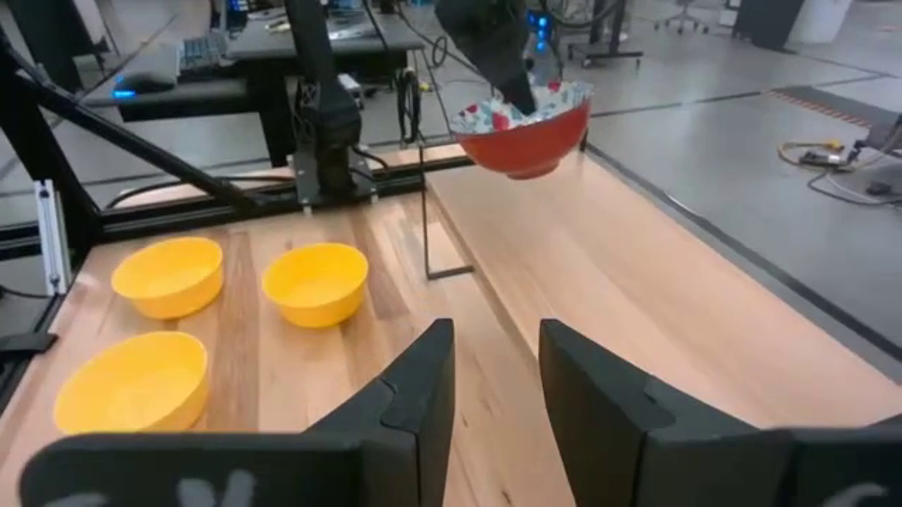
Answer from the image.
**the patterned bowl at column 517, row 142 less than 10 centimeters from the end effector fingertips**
no

